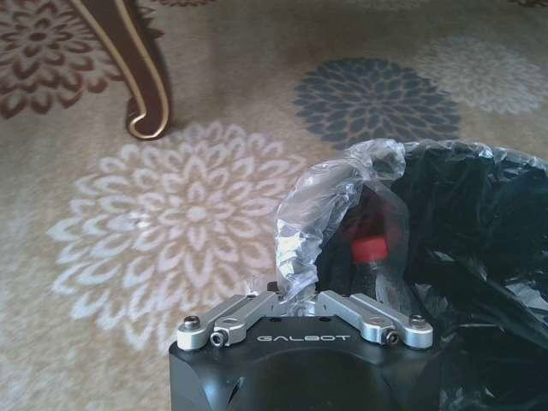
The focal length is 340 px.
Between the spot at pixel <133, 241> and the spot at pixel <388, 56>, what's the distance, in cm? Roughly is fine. 77 centimeters
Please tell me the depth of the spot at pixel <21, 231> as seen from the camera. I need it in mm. 533 millimeters
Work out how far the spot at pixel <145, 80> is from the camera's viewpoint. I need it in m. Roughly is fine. 0.56 meters
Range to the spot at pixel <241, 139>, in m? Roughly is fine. 0.68 meters
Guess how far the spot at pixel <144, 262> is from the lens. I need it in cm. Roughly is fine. 52 centimeters
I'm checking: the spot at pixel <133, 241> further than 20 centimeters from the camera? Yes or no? yes
